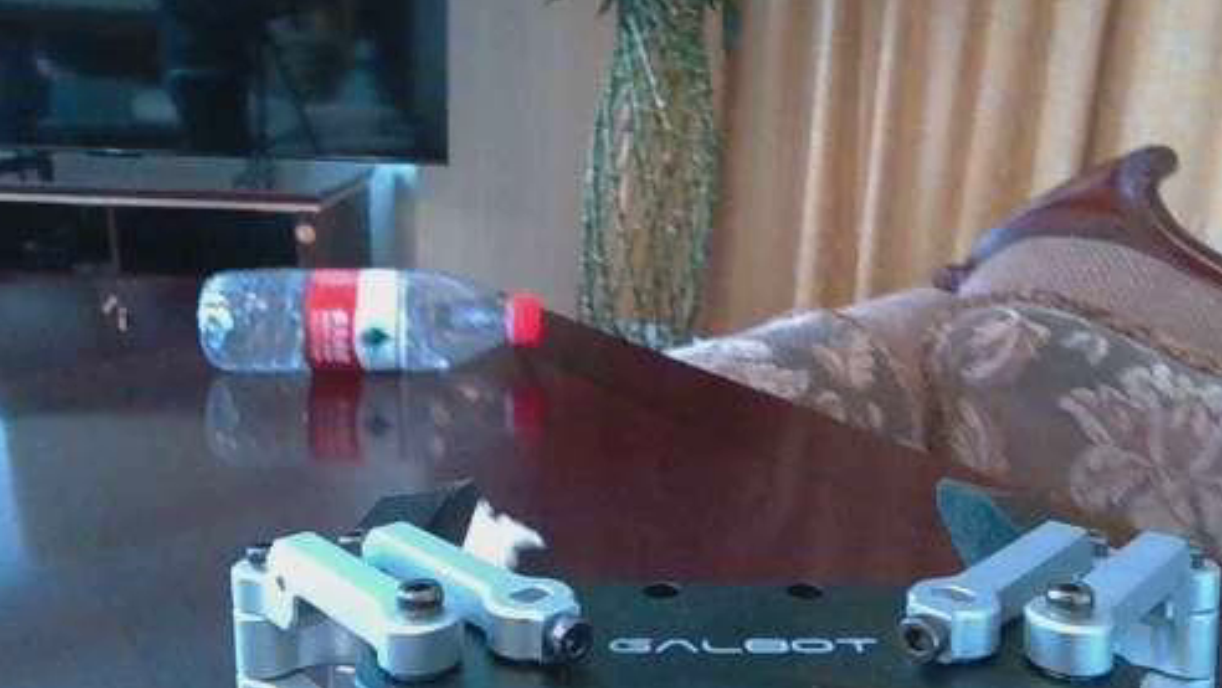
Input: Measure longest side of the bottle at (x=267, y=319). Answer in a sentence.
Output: I'd say 20.5 cm.
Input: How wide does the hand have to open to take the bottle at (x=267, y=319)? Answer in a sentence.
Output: It's about 6.4 cm across.
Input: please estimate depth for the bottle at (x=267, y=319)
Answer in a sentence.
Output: It's about 59.4 cm away.
